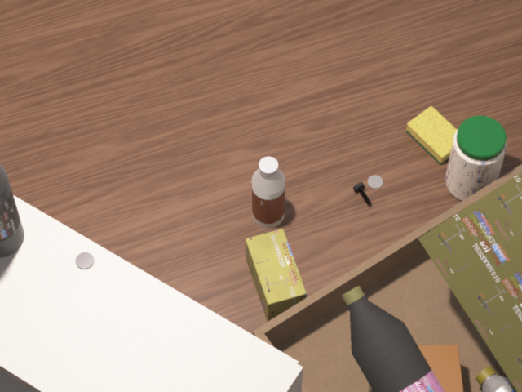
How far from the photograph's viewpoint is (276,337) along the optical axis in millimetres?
2190

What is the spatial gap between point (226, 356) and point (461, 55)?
975 mm

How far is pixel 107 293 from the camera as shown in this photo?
1.76 metres

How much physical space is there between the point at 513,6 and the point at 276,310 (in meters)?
0.75

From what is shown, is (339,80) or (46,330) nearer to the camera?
(46,330)

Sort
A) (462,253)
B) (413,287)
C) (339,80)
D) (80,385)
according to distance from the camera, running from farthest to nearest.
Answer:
(339,80) → (413,287) → (462,253) → (80,385)

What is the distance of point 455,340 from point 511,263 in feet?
0.71

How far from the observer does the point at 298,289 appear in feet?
7.18

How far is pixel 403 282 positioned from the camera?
7.443 ft

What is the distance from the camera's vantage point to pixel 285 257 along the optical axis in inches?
87.28

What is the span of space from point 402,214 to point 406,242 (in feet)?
0.39

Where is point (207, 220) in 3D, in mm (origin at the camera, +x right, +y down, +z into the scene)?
(-87, 41, 2330)

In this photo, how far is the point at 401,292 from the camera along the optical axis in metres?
2.26

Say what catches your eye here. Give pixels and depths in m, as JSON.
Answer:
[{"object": "bottle", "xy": [268, 193], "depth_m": 2.228}, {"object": "coin", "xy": [375, 181], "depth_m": 2.364}]

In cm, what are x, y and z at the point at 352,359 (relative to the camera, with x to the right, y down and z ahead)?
(14.2, 25.2, 220.3)

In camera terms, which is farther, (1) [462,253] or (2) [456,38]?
(2) [456,38]

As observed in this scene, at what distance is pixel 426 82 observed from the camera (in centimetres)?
246.6

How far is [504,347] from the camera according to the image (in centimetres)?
207.1
